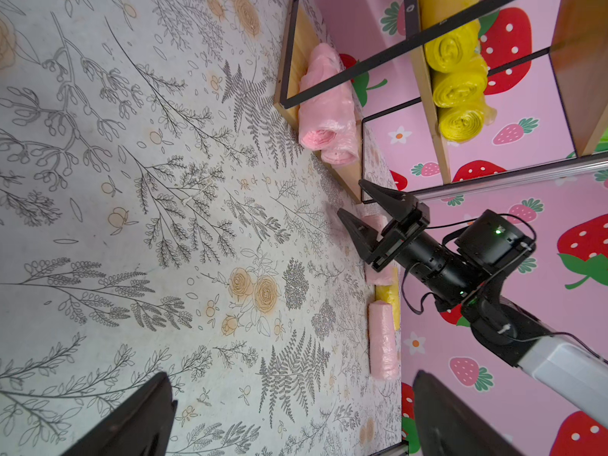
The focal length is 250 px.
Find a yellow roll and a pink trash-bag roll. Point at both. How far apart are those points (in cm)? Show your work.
Yellow roll: at (459, 86), depth ≈ 28.7 cm
Pink trash-bag roll: at (328, 111), depth ≈ 32.6 cm
Gap across the image ≈ 14.4 cm
Depth gap = 32.6 - 28.7 = 3.9 cm
Distance = √(gap across the image² + depth gap²) = √(14.4² + 3.9²) = 14.9 cm
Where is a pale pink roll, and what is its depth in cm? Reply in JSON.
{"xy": [383, 352], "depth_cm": 49.2}
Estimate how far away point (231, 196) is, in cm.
25.6
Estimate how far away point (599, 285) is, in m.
0.591
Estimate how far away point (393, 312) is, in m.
0.514
